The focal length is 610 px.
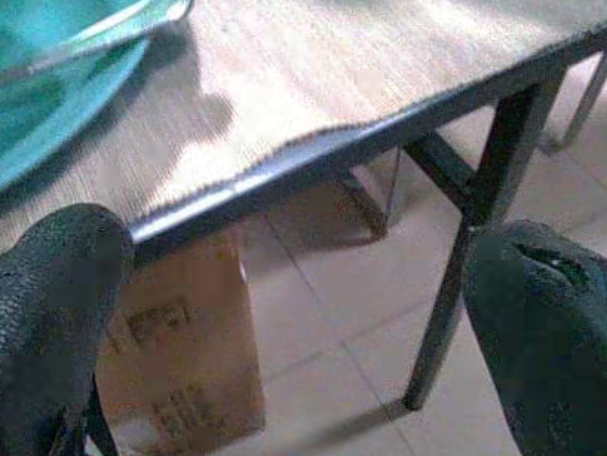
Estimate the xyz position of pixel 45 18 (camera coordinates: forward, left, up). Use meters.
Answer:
(0.230, 0.104, 0.085)

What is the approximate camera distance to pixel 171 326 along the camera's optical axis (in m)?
0.52

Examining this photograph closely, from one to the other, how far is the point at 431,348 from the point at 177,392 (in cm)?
29.7

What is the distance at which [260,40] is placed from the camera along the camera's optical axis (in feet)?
0.75

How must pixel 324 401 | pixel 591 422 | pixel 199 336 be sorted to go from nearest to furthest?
pixel 591 422 → pixel 199 336 → pixel 324 401

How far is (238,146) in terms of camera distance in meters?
0.20

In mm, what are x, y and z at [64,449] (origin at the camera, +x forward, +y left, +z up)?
(70, 28, -26)

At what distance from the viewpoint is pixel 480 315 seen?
9.8cm

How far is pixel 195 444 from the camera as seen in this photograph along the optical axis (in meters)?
0.78

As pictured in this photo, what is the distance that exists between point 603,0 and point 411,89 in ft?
0.31

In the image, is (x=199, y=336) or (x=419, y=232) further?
(x=419, y=232)

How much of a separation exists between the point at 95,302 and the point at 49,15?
0.19 meters

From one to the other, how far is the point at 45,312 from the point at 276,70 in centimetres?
16.8

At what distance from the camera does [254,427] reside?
2.668 feet

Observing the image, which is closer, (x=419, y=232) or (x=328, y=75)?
(x=328, y=75)

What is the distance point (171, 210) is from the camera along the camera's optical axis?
18.6 centimetres

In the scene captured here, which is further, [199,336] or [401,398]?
[401,398]

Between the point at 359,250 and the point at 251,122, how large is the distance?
0.71 metres

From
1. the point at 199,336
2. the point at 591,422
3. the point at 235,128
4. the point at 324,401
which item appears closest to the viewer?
the point at 591,422

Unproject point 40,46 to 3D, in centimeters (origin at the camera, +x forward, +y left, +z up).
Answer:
(22.1, 10.2, 7.0)

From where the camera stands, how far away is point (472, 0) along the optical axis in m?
0.24

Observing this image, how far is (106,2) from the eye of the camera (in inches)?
8.49

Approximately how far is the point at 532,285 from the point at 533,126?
335mm
